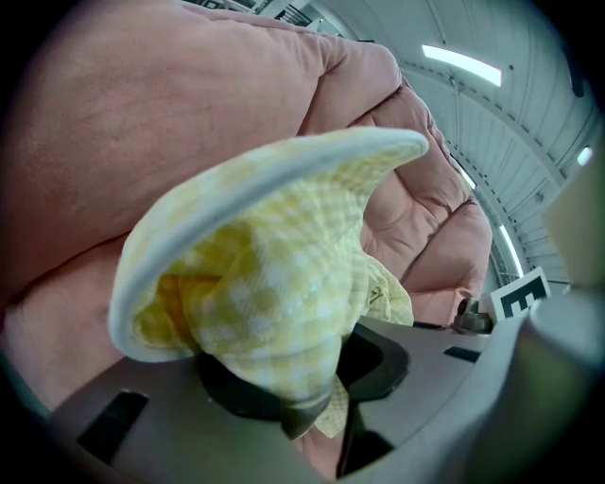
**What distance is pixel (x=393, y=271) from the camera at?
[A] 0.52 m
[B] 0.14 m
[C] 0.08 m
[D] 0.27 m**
D

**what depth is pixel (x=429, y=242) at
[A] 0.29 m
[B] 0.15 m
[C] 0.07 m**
A

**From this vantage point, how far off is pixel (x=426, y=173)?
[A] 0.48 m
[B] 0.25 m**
B

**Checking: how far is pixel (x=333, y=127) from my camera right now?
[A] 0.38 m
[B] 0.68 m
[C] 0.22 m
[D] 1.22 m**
C

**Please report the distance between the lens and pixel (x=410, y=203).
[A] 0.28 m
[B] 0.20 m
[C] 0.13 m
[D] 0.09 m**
A

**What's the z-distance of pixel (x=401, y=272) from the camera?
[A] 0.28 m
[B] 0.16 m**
A

